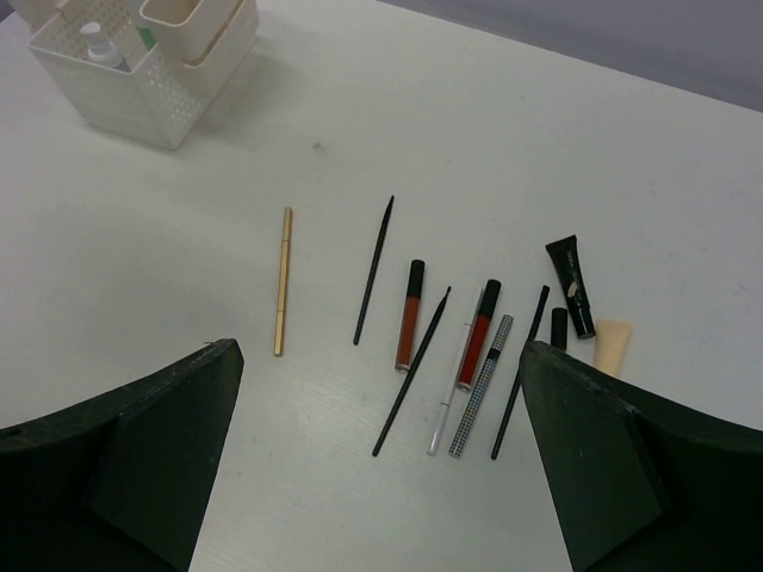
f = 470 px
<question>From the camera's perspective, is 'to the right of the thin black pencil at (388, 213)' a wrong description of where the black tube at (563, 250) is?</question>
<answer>no</answer>
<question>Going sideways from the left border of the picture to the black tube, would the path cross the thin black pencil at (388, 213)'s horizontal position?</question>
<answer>yes</answer>
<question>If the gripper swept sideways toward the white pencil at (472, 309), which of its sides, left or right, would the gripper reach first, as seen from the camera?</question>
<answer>left</answer>
